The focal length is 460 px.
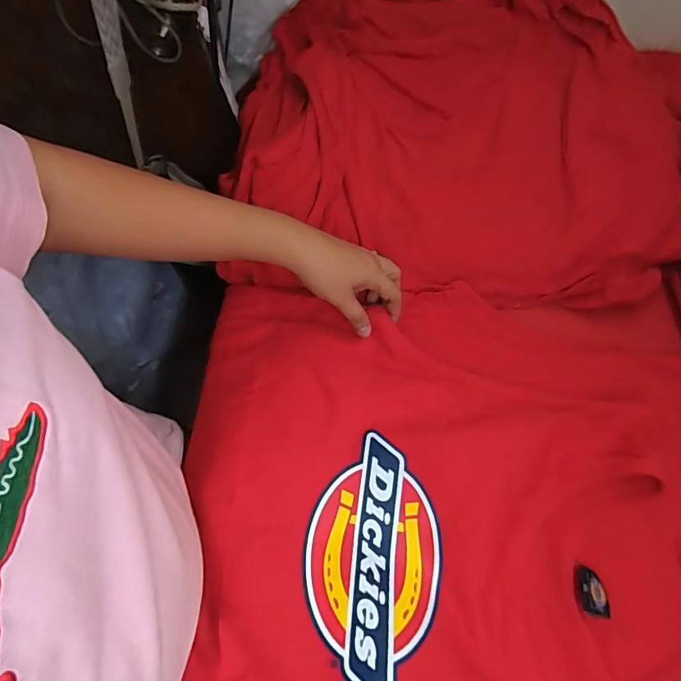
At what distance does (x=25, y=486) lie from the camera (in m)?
0.199

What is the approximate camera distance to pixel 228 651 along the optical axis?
0.428 meters

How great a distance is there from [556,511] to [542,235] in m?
0.311

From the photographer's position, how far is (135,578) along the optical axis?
0.277 metres

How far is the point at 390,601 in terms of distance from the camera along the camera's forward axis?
451 millimetres

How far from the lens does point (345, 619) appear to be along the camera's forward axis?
441 millimetres

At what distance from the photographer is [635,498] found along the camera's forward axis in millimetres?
481

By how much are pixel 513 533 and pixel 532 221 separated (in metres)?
0.357

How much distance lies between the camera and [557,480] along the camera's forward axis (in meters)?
0.484

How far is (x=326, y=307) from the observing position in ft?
1.847

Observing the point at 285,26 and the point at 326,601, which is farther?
the point at 285,26

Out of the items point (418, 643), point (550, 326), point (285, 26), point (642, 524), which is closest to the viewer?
point (418, 643)

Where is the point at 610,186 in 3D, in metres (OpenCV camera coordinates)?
(0.319, -0.183, 0.543)

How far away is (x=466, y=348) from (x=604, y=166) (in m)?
0.275

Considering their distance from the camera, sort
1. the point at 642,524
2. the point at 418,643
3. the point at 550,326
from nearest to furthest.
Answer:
the point at 418,643, the point at 642,524, the point at 550,326

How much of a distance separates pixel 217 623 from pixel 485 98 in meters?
0.673

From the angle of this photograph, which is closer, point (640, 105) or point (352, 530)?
point (352, 530)

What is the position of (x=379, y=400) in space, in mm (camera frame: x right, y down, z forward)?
(43, 65, 514)

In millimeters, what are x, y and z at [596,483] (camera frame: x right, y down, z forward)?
(261, 145, 484)

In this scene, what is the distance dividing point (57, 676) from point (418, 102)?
66.5 centimetres

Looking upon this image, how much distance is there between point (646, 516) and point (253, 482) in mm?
396

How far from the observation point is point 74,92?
0.674 metres

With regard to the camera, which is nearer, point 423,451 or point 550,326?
point 423,451
